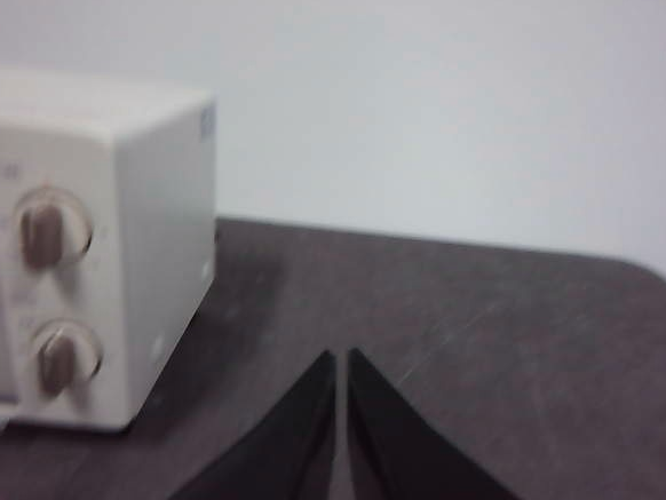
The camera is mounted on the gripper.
pixel (633, 331) distance from lens: 22.5 inches
estimated depth of pixel (464, 438): 14.9 inches
pixel (10, 228) depth: 10.1 inches
pixel (478, 216)/pixel (349, 307) farther from lens: pixel (478, 216)
pixel (470, 98) range from camera: 26.3 inches
pixel (620, 28) camera range: 24.9 inches
